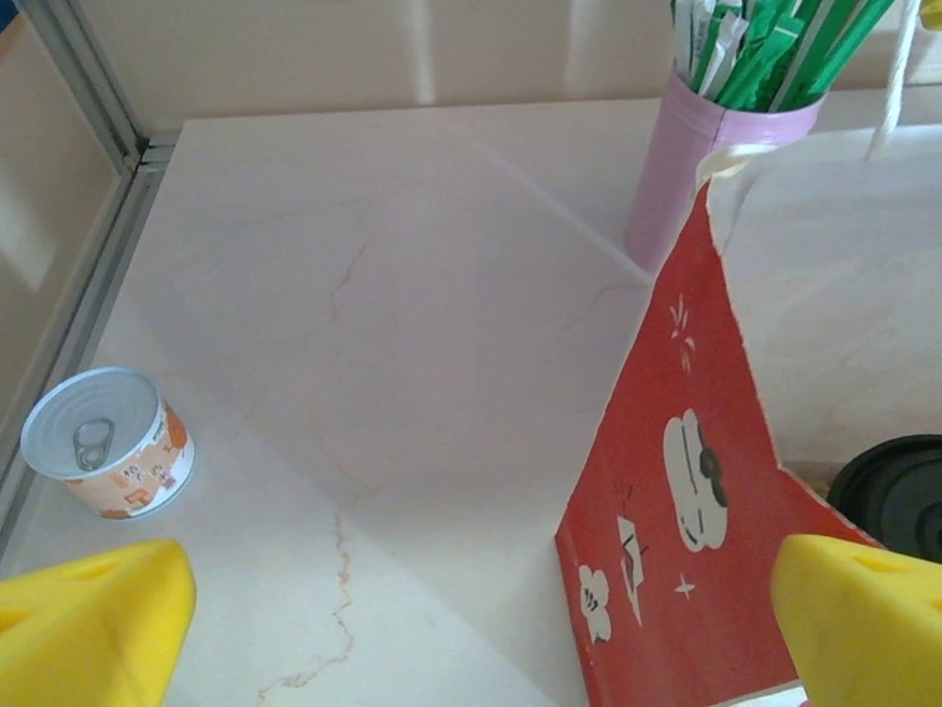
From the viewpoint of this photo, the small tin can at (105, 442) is 33cm away.
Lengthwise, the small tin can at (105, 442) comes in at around 10cm.
